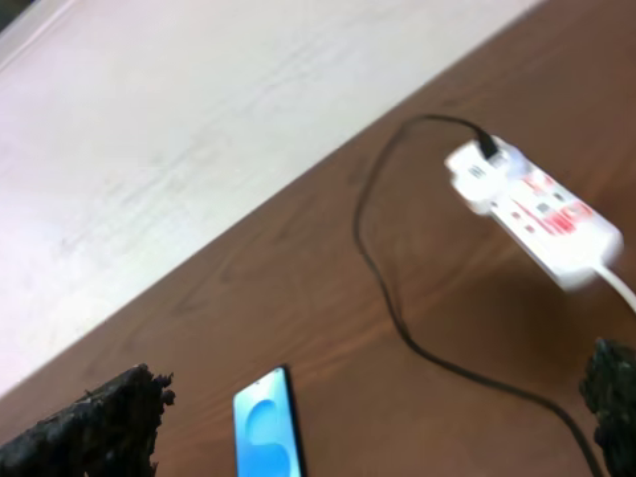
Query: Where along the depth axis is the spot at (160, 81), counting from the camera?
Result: 22.4 inches
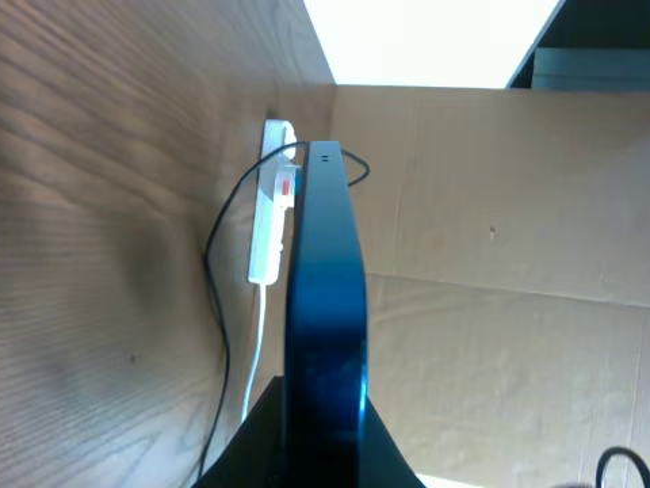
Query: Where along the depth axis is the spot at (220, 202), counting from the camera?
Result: 17.5 inches
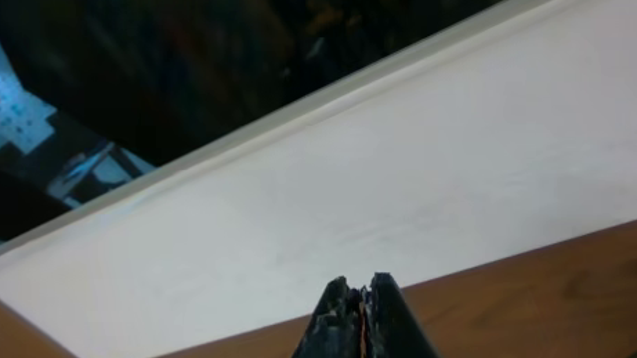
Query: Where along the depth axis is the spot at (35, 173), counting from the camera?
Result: 32.1 inches
